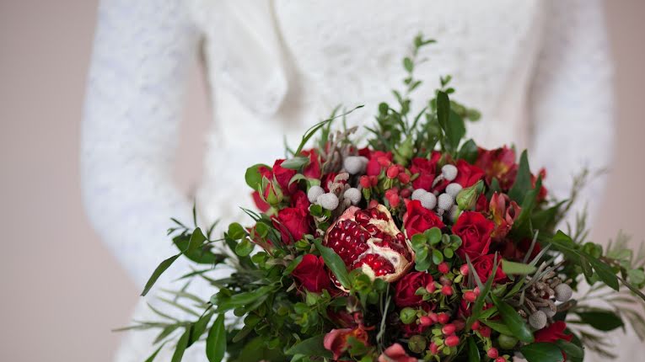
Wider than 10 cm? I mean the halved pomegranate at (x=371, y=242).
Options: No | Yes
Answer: No
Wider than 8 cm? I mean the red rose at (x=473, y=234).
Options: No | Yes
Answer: No
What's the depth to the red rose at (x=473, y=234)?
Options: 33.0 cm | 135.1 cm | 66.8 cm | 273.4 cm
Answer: 66.8 cm
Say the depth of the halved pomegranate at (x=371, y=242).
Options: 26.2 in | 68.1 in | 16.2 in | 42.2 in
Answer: 26.2 in
